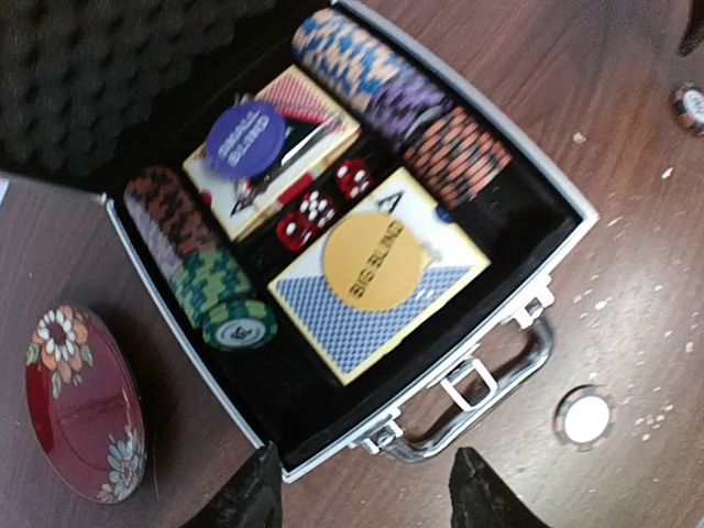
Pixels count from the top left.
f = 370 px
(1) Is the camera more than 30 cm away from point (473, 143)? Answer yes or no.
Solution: No.
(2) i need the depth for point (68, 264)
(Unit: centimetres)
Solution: The depth is 24.4 cm.
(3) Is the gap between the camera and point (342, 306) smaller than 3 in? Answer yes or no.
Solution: No.
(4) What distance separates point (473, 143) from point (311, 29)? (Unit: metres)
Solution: 0.112 m
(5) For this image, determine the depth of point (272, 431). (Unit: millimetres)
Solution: It's about 177 mm away.
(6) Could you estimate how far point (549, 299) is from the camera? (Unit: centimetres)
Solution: Approximately 16.2 cm.
